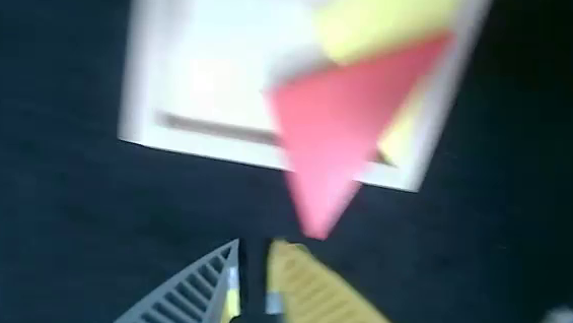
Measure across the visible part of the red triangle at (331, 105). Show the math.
Real size: about 4.1 cm
Edge pixels: (293, 82), (379, 135)
Apparent size = sqrt((379 - 293)^2 + (135 - 82)^2) = 101 px
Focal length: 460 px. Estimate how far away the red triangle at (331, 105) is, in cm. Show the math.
Depth = focal length * real size / apparent size = 460 * 4.1 / 101 = 18.7 cm
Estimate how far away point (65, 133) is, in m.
0.200
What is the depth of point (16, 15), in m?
0.180
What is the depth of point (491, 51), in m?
0.177
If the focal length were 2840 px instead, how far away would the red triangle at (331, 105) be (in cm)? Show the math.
Depth = focal length * real size / apparent size = 2840 * 4.1 / 101 = 115.3 cm
